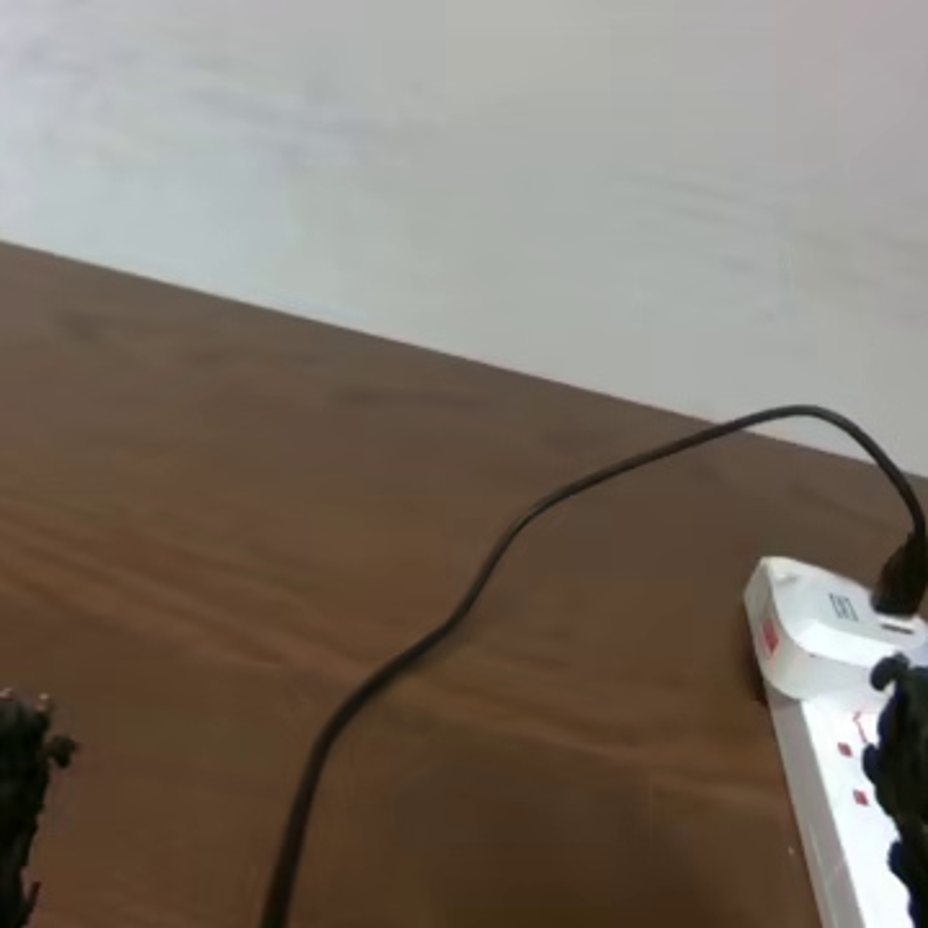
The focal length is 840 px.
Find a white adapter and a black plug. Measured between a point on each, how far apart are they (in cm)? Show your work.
White adapter: at (821, 635), depth ≈ 32.8 cm
Black plug: at (906, 570), depth ≈ 33.4 cm
Gap across the image ≈ 4.5 cm
Depth gap = 33.4 - 32.8 = 0.6 cm
Straight-line distance = √(gap across the image² + depth gap²) = √(4.5² + 0.6²) = 4.5 cm
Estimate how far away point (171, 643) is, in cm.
32.9
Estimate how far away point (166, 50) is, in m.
0.570
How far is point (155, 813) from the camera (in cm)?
26.6
